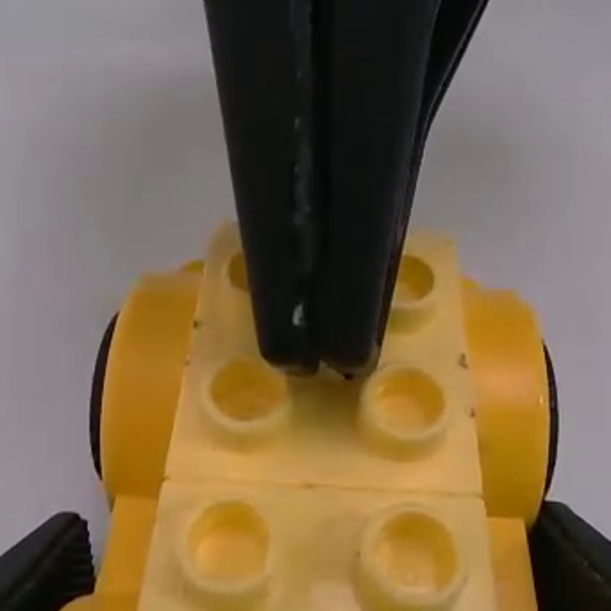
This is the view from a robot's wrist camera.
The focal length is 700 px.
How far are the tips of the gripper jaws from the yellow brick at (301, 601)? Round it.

4 cm

